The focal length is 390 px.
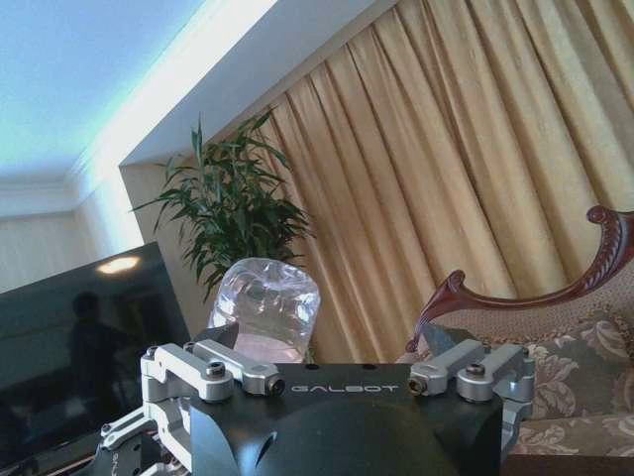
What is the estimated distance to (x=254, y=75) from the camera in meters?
2.234

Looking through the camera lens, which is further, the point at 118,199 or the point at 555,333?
the point at 118,199

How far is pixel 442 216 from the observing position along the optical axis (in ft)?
7.256

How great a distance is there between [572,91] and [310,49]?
52.63 inches

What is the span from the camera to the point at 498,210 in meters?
2.040

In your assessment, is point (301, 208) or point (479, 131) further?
point (301, 208)

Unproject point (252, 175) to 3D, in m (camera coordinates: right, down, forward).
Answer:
(-0.356, -0.385, 2.293)

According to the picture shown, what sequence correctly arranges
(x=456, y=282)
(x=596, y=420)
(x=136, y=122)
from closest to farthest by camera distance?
(x=596, y=420), (x=456, y=282), (x=136, y=122)

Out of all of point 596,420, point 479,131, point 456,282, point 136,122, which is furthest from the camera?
point 136,122

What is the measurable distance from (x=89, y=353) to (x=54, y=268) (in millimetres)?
1140

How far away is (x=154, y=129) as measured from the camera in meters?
2.369

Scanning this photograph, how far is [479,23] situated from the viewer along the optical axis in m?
1.945

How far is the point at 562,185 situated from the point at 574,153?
0.510ft

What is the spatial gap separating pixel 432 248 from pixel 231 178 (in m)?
1.248

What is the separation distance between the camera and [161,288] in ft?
7.934

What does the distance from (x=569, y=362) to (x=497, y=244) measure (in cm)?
90.5

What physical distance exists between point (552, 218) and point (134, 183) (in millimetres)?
2581

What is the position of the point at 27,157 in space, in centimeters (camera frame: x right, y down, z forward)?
(-192.5, -56.1, 259.5)

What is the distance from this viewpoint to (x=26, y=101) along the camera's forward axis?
2079 millimetres

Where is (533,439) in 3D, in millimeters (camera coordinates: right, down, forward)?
(654, 591, 1136)

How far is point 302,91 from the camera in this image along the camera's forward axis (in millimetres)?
2621

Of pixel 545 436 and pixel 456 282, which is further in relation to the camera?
pixel 456 282

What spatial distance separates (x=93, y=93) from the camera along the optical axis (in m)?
2.225
